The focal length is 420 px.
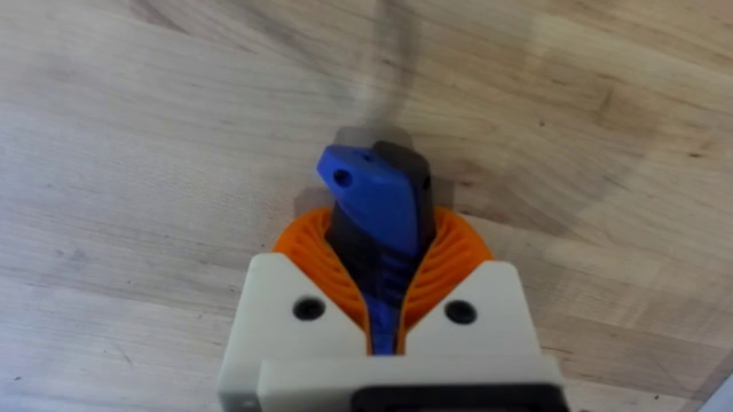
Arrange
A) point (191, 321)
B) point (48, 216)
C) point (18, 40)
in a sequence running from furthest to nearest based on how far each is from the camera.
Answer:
point (191, 321) > point (48, 216) > point (18, 40)

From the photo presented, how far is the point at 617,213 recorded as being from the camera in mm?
208

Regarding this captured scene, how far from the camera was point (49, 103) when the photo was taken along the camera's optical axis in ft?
0.555

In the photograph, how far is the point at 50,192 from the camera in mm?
186

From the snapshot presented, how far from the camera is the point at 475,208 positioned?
0.202m

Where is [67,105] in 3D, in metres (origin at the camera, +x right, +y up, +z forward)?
(-0.124, 0.038, 0.170)

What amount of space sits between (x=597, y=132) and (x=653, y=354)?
0.158 m

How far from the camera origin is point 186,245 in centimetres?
20.2

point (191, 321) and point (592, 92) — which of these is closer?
point (592, 92)

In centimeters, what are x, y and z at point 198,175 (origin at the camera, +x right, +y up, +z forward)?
(-7.7, 1.1, 18.6)

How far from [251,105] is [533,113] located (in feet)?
0.395

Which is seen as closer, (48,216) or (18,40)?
(18,40)

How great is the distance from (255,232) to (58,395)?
164 millimetres

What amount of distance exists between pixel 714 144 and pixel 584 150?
61 mm

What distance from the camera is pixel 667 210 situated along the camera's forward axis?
0.208 meters

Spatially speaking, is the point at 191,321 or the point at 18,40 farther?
the point at 191,321

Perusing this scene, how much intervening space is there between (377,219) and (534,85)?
3.44 inches

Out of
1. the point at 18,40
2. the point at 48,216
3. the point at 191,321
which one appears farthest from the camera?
the point at 191,321

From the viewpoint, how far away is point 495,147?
188 millimetres

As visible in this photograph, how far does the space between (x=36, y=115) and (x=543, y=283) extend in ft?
0.816

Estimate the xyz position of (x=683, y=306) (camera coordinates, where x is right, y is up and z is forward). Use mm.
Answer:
(177, -61, 238)

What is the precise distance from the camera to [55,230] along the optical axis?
0.640ft

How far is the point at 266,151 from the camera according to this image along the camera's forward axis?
18.3cm
